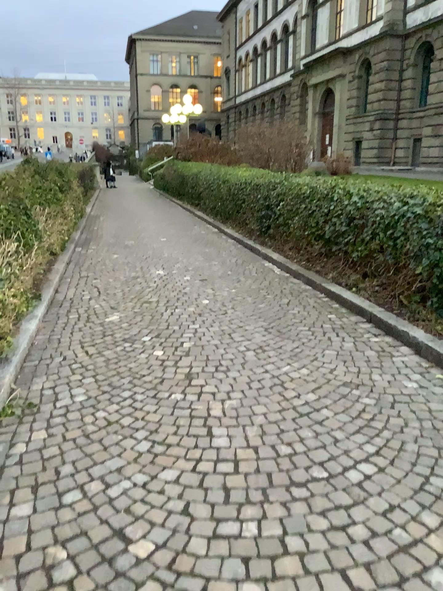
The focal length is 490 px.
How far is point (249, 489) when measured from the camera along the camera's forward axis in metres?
2.24

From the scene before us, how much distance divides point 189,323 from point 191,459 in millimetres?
2114

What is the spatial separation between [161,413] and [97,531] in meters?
0.98

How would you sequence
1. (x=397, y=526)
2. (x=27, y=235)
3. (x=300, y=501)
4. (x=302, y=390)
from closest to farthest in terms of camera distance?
(x=397, y=526), (x=300, y=501), (x=302, y=390), (x=27, y=235)

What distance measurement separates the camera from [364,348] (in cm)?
390

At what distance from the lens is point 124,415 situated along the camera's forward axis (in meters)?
2.90

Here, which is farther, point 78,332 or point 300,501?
point 78,332

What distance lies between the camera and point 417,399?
10.1 feet

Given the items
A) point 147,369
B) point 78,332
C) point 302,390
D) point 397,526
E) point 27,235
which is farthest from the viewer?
point 27,235

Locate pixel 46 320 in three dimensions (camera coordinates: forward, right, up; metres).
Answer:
(4.69, -1.68, -0.31)

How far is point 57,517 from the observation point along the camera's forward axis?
2.07 metres

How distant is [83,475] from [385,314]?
3.11 meters

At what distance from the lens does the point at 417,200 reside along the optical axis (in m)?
4.72

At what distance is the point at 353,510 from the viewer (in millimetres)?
2088

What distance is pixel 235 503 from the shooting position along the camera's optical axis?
2.14 metres

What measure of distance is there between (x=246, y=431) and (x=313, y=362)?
3.63 ft

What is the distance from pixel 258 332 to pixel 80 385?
163 centimetres

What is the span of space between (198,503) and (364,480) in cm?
79

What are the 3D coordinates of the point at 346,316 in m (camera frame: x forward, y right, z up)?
(4.69, 1.21, -0.26)

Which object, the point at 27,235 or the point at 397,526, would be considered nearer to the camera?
the point at 397,526

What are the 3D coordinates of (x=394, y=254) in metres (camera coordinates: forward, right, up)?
(4.78, 1.71, 0.34)

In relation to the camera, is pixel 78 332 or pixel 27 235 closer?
pixel 78 332

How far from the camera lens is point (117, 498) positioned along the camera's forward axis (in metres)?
2.18
